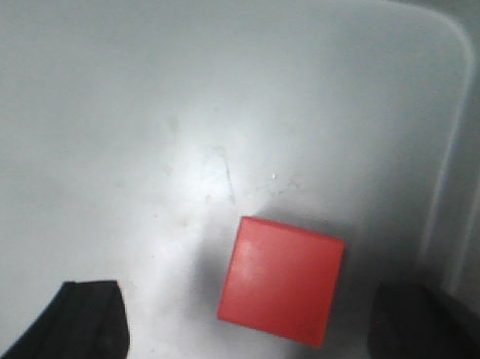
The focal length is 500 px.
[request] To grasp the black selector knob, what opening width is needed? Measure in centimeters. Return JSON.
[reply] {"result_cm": null}
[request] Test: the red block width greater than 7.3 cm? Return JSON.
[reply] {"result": false}
